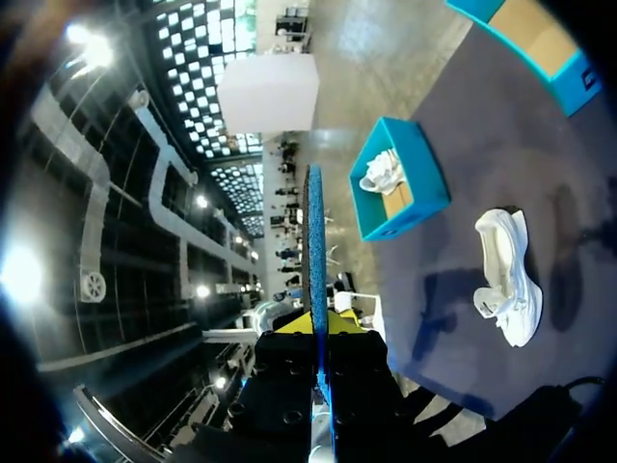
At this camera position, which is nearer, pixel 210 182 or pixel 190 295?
pixel 190 295

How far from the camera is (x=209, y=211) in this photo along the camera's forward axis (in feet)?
23.916

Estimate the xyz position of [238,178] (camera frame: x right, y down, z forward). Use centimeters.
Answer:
(-336.1, -234.5, 745.5)

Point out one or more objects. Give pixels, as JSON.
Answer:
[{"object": "shoe", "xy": [506, 275]}, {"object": "insole", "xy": [315, 242]}]

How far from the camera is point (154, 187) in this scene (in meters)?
4.461

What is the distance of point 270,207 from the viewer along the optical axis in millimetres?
7686

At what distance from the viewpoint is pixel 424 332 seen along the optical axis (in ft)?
2.015

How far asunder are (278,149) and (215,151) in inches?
99.04

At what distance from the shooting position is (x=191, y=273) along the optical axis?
5.938m

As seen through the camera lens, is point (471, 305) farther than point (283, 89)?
No

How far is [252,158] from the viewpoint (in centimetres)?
718.5

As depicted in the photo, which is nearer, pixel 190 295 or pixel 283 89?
pixel 283 89

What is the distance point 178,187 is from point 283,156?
4126 mm

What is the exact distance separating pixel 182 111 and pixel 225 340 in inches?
320.55

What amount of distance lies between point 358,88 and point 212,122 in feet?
17.839

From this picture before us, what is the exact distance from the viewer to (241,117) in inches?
193.54

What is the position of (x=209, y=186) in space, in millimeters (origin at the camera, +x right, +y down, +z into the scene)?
(-4667, -2098, 7326)

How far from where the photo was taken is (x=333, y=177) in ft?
13.916
